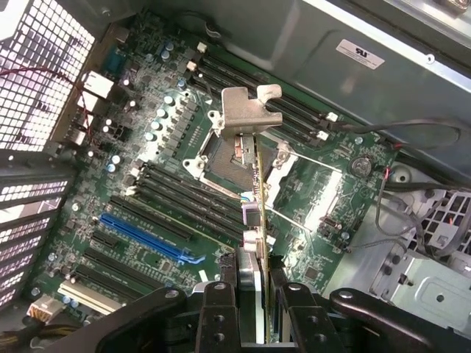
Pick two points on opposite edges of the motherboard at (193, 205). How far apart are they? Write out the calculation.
Real span ≈ 30.1 cm
Endpoints: (67, 138), (330, 278)
Apparent span = √((330 − 67)² + (278 − 138)²) = 298 px
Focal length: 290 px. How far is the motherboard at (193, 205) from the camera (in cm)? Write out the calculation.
Depth = focal length × real span ÷ apparent span = 290 × 30.1 ÷ 298 = 29.3 cm
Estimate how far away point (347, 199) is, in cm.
30.2
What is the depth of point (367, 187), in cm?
30.2
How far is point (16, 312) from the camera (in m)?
0.287
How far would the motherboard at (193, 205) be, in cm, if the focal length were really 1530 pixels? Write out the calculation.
Depth = focal length × real span ÷ apparent span = 1530 × 30.1 ÷ 298 = 154.5 cm
